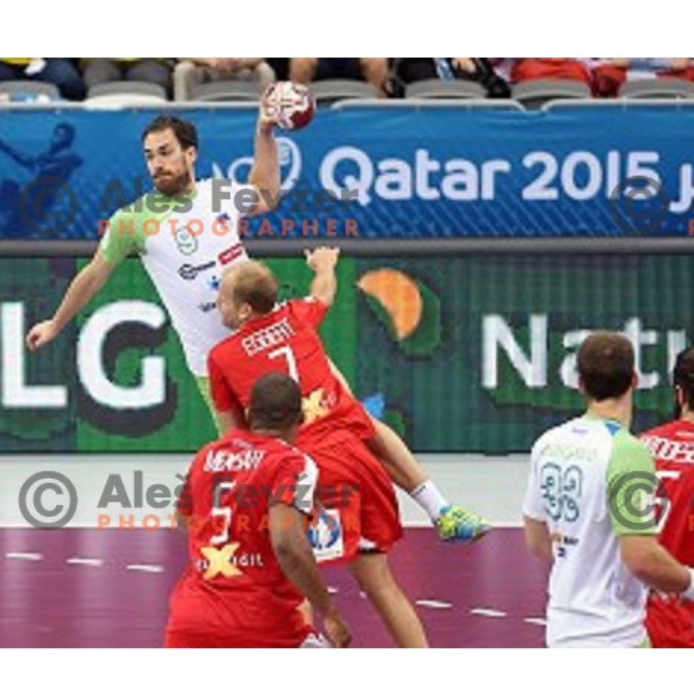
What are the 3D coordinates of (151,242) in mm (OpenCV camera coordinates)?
(-942, -501, 14388)

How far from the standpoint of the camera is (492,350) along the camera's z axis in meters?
18.6

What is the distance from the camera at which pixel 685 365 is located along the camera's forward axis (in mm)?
10887

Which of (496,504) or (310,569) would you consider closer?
(310,569)

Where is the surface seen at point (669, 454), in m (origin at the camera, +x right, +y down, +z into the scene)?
(1.17, 0.39, 10.86)

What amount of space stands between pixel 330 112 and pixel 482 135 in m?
1.00

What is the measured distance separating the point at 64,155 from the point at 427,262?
249 cm

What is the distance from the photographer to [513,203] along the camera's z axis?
63.2 feet

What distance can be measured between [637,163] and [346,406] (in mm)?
6869

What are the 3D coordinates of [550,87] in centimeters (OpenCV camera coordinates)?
(145, -185, 2140)

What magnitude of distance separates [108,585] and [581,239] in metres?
4.97

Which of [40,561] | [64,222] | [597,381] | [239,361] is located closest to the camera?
[597,381]

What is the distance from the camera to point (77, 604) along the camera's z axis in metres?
14.5

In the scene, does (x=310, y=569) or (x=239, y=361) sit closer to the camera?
(x=310, y=569)

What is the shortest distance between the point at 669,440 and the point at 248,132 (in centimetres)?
884

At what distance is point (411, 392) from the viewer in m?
18.6

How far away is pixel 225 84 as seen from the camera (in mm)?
21235

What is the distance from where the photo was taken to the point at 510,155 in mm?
19319

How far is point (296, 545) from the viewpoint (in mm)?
10576

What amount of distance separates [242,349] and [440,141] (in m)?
6.89

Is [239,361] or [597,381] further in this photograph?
[239,361]

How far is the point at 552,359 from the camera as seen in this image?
1855 centimetres

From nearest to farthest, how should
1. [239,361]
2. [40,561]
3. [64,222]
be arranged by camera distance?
[239,361] < [40,561] < [64,222]
